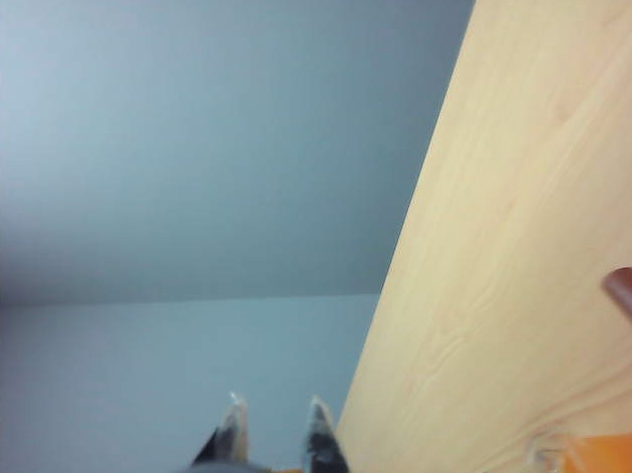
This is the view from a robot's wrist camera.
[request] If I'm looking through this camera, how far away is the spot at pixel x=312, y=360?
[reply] 244 centimetres
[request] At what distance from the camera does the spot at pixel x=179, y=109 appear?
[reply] 172 centimetres
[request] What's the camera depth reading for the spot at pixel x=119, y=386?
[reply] 224 centimetres
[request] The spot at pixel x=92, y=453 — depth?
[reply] 202 centimetres
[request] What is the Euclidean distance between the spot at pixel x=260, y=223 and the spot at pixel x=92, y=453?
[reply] 125 centimetres
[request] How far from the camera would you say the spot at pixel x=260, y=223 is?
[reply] 222 centimetres
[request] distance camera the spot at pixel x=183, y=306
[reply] 261 centimetres
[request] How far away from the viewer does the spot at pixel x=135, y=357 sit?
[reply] 236 centimetres
